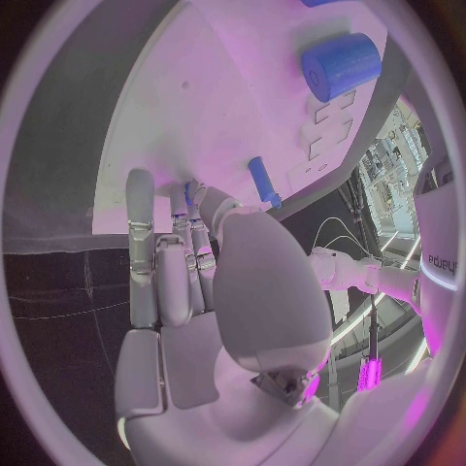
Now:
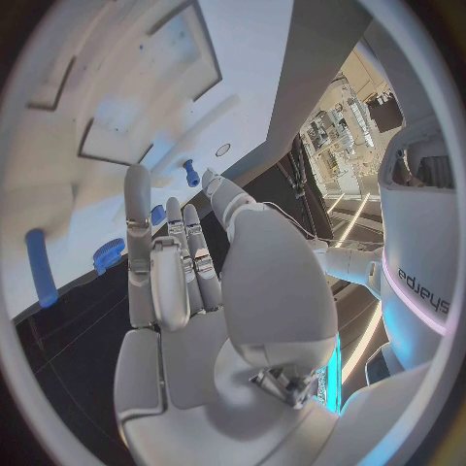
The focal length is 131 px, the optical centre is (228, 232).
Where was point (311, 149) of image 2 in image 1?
[366, 179]
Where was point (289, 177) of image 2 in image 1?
[348, 202]
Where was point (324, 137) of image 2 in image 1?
[379, 167]
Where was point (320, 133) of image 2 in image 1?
[375, 162]
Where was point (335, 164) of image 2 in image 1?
[390, 197]
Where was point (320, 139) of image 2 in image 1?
[375, 168]
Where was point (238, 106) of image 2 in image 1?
[337, 144]
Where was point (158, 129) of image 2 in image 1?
[323, 149]
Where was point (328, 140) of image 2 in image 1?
[383, 170]
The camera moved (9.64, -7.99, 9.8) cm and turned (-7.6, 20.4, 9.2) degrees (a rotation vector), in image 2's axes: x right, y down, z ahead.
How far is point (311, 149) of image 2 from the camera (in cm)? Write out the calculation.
In image 1: (366, 179)
Lens distortion: too large to triangulate
Depth ~ 253.3 cm
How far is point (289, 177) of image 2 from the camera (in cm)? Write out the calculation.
In image 1: (348, 202)
Lens distortion: too large to triangulate
Depth ~ 62.8 cm
